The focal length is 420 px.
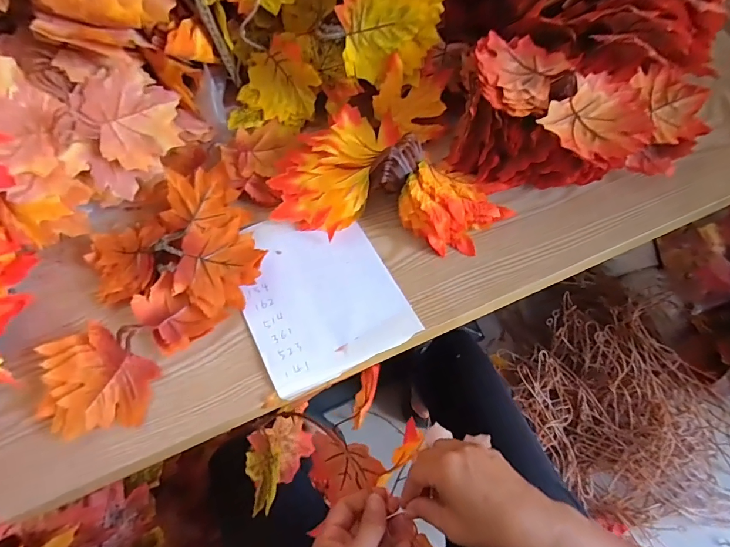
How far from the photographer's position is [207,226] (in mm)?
415

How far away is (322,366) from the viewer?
0.371 meters

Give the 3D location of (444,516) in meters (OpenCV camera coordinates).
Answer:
(0.064, 0.193, 0.328)

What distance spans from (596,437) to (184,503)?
851 mm

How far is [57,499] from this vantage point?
33.9cm

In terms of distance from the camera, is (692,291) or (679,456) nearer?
(679,456)

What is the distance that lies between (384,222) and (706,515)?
3.366 ft

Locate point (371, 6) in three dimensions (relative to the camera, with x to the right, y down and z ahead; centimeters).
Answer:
(0.7, -26.4, 41.1)

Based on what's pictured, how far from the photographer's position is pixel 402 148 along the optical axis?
0.396 metres

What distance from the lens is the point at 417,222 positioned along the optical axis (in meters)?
0.403

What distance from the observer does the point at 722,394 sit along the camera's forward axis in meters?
0.922

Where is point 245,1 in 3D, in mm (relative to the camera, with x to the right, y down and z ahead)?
(-125, -284, 440)

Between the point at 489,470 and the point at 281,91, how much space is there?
439mm

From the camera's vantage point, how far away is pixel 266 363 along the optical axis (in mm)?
371

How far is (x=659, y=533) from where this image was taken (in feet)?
2.835

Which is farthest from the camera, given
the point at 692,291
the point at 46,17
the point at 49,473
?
the point at 692,291

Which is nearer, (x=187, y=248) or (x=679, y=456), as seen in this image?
(x=187, y=248)

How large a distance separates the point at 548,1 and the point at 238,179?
1.268 feet

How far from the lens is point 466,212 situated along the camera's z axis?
0.400 meters

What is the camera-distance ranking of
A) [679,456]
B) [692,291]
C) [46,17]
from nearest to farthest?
[46,17] < [679,456] < [692,291]

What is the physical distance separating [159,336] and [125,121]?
0.207 m

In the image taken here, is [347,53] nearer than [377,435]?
Yes

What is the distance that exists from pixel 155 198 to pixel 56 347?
17.2 cm
